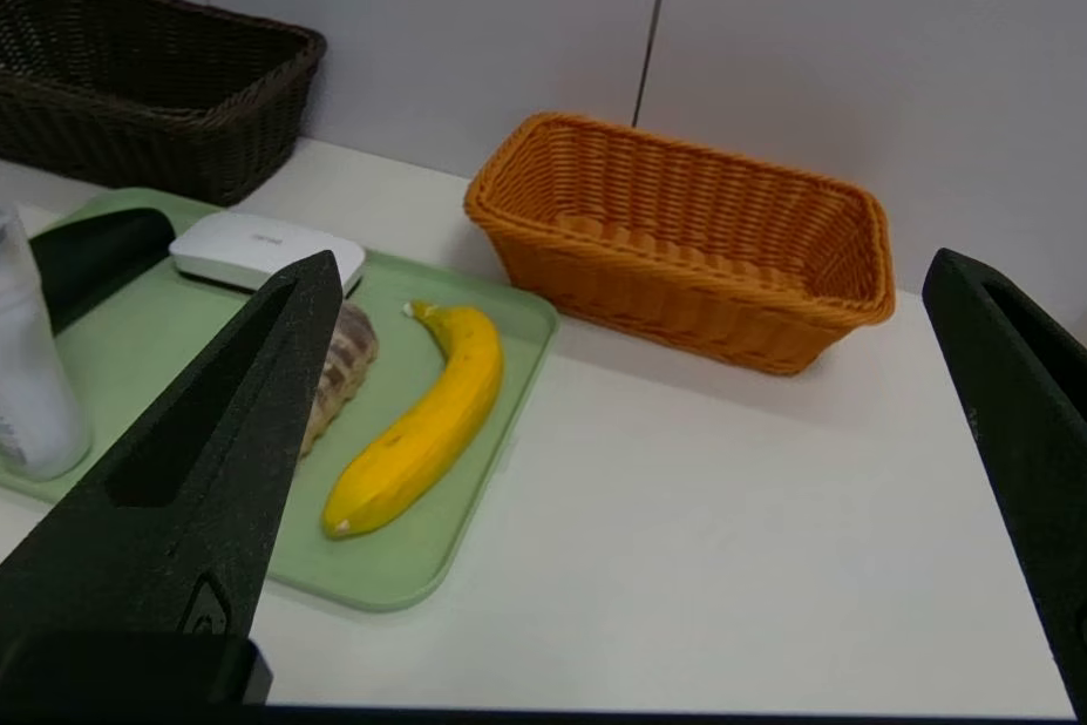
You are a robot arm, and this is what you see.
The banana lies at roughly 16 in from the camera.
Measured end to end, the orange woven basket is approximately 11 in.
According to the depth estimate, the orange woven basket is 25 in from the camera.
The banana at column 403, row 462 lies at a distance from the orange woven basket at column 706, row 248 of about 14 in.
